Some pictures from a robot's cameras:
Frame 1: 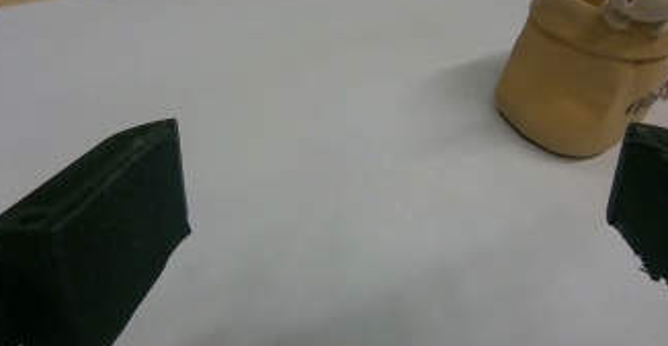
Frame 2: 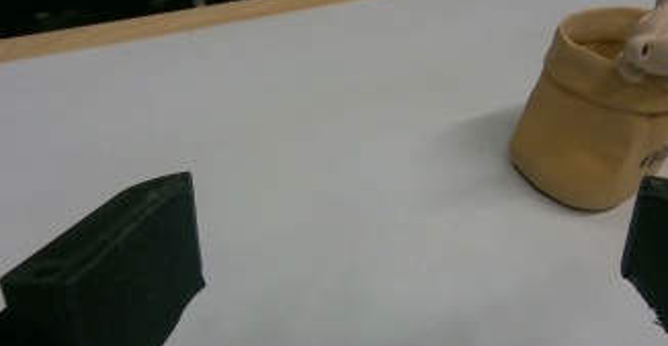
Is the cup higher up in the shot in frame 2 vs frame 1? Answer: no
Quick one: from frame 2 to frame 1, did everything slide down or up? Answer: up
